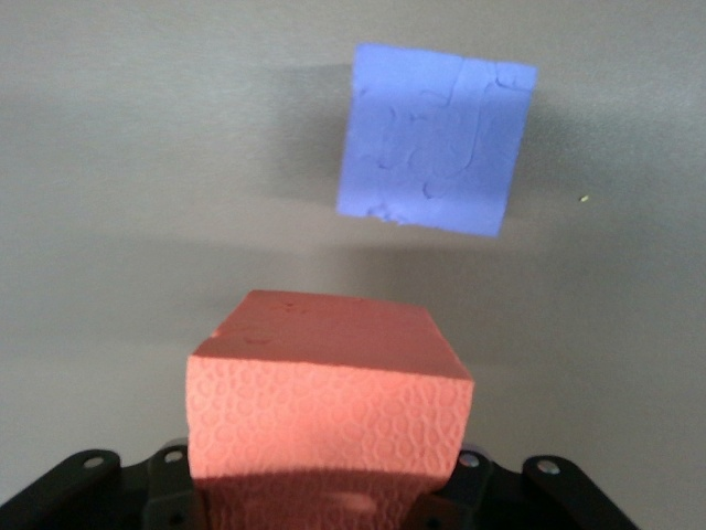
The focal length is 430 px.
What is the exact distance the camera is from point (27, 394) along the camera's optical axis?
26.2cm

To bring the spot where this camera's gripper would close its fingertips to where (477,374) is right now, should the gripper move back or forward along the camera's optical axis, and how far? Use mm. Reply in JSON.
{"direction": "forward", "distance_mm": 82}

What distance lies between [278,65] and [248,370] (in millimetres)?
157

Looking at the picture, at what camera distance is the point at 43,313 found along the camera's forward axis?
0.798 ft

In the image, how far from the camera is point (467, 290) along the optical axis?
0.230 m

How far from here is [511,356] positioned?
24.2 centimetres

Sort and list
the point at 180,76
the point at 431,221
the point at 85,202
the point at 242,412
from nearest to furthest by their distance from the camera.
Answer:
1. the point at 242,412
2. the point at 431,221
3. the point at 180,76
4. the point at 85,202

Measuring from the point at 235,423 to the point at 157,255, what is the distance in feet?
0.535

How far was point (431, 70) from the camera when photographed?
0.143m

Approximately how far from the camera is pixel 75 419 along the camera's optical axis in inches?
10.51

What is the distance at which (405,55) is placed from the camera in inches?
5.59

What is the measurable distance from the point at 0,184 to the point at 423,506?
0.837 feet

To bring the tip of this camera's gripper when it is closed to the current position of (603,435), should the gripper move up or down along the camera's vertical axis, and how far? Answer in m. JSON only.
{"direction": "down", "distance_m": 0.038}

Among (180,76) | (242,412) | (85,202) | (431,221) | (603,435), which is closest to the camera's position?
(242,412)

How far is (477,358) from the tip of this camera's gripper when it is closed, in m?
0.112

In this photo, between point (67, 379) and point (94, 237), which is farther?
point (67, 379)

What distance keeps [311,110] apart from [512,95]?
9.6 cm

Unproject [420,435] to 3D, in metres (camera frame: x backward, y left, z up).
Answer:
(-0.096, -0.015, -0.037)

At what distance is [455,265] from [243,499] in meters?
0.160

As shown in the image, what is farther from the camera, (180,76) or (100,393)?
(100,393)

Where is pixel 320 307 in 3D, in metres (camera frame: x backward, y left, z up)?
(-0.142, 0.012, -0.013)

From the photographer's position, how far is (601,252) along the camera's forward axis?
0.723 ft

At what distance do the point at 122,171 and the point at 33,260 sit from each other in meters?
0.076

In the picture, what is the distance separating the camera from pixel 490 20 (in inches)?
7.39

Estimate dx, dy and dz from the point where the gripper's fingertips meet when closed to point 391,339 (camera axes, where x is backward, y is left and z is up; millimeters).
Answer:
(47, -20, 43)

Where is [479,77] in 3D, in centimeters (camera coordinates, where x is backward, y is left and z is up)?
(-14.3, -4.1, 6.5)

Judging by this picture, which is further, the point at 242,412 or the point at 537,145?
the point at 537,145
